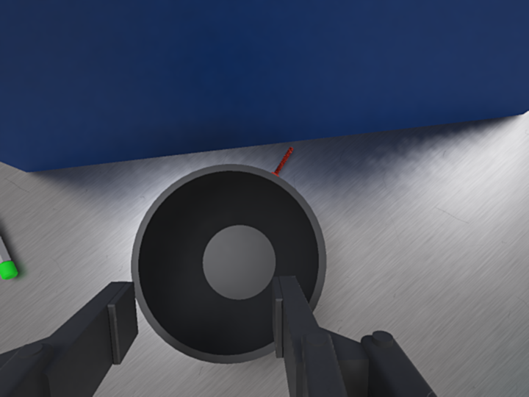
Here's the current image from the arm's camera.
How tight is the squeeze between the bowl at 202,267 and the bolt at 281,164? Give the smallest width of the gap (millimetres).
22
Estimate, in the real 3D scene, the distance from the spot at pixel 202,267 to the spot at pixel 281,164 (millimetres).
80
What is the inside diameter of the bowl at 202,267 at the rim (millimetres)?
85
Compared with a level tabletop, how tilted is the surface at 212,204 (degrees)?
58
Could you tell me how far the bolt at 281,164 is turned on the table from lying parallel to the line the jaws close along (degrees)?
57
